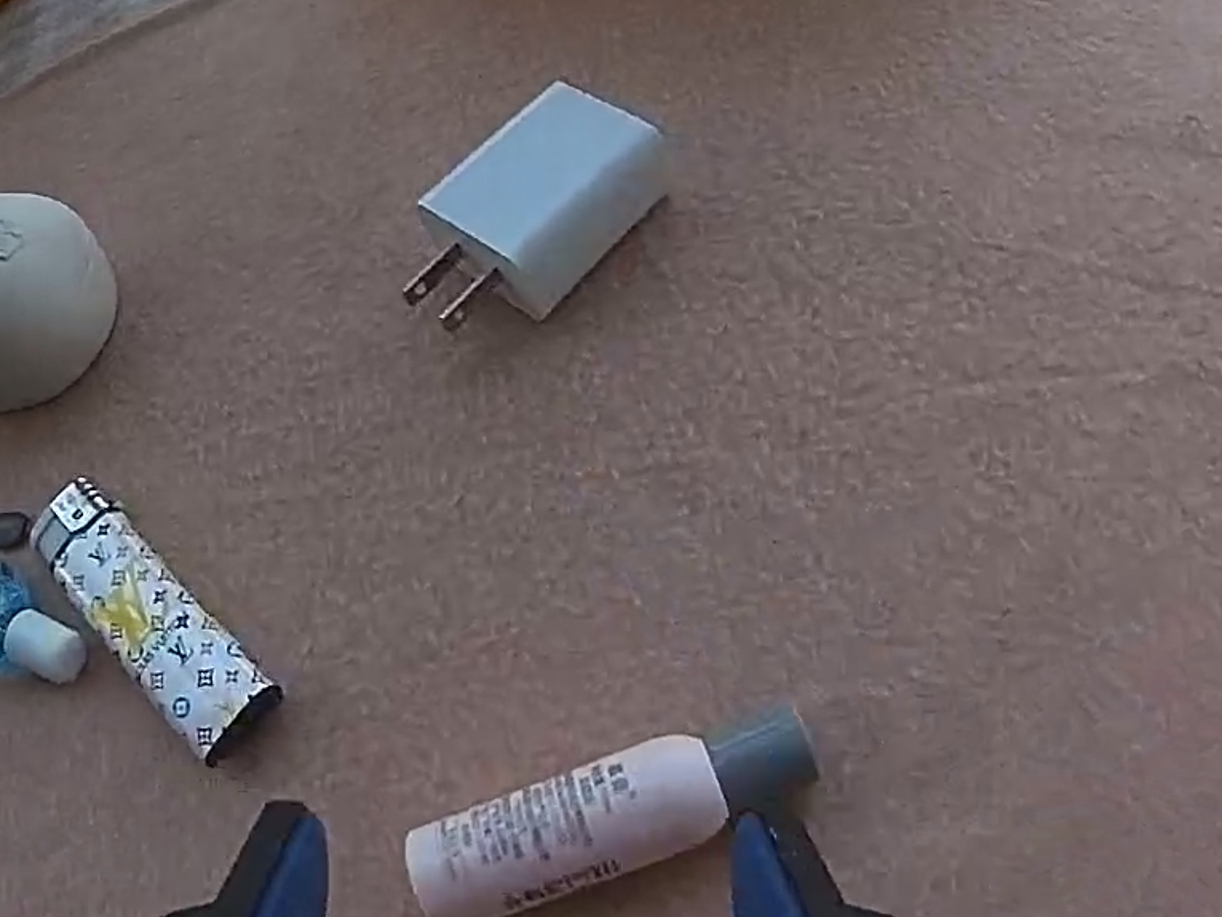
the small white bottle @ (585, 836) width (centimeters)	1.9
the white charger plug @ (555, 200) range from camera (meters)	0.191
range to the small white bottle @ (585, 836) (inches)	6.1
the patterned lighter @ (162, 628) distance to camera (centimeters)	19.6
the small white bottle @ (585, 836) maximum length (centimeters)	7.0
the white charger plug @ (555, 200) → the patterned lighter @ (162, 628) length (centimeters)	12.0
